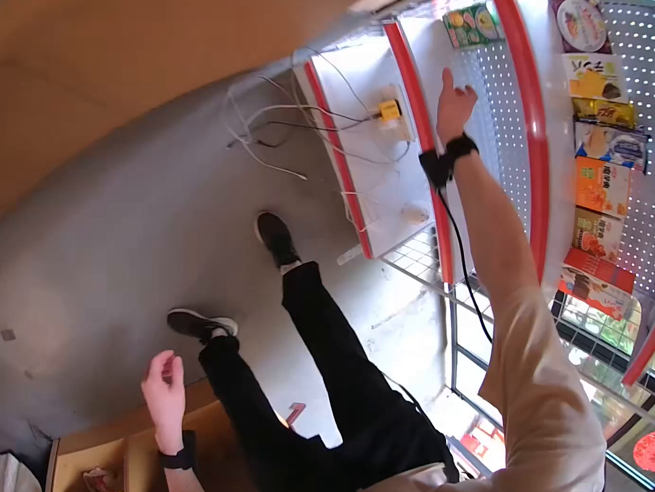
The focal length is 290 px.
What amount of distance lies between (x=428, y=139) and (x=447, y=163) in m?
0.199

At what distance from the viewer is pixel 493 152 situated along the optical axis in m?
0.713

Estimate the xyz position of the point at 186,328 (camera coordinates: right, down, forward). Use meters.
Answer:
(-0.484, 0.292, 0.898)

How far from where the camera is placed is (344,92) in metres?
0.755

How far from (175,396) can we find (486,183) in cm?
52.8

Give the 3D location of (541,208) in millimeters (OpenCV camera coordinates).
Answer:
(379, -60, 407)

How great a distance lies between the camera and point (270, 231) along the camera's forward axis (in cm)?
95.3

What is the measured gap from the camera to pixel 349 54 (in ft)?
2.414

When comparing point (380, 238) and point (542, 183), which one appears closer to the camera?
point (542, 183)

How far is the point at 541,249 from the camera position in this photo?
1.470ft

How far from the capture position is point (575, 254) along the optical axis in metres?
0.549

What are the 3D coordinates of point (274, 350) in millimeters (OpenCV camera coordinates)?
(-219, 446, 1172)

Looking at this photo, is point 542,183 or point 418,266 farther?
point 418,266

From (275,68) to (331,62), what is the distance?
0.648ft

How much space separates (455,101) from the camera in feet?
1.380

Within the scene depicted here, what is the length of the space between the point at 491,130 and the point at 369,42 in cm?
46.5

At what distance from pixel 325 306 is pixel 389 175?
0.486m

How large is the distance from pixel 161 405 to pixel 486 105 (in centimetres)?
99.2

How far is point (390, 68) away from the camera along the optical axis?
779 millimetres

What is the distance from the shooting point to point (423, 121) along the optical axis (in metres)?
0.561
